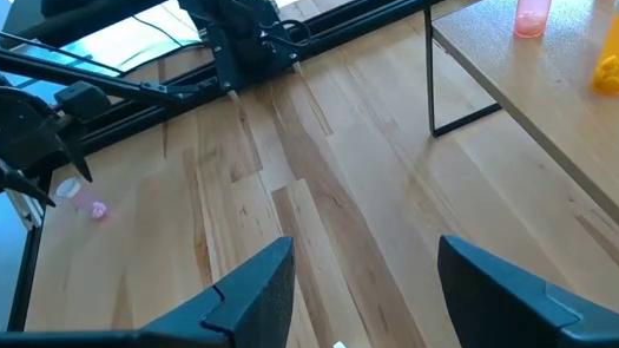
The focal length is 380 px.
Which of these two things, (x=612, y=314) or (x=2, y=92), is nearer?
(x=612, y=314)

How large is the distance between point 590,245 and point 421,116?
229 mm

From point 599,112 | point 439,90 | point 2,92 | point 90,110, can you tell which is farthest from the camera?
point 439,90

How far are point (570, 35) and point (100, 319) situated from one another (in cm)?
51.6

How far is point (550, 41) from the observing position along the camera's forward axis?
0.909 feet

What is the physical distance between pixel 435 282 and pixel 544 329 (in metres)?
0.30

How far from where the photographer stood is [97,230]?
503mm

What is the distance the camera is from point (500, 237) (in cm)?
34.8

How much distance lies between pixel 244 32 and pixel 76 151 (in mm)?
276

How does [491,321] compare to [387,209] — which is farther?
[387,209]

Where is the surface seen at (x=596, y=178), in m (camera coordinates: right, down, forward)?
(0.164, 0.003, 0.206)

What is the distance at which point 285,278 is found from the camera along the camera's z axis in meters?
0.09

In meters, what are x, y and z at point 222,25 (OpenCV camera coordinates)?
(-0.123, -0.212, 0.561)

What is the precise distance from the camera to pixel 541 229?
34.1cm

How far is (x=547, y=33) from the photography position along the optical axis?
28.3 centimetres

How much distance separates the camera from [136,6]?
2.744ft

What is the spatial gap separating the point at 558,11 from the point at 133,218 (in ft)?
1.65

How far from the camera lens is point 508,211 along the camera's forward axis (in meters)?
0.36

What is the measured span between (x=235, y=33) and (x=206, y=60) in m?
0.13

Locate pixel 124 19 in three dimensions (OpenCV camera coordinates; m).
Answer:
(-0.392, -0.328, 0.847)

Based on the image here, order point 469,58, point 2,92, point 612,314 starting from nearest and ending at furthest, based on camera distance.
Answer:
point 612,314 → point 469,58 → point 2,92

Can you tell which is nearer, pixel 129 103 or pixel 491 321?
pixel 491 321

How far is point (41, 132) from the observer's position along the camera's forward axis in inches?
14.45
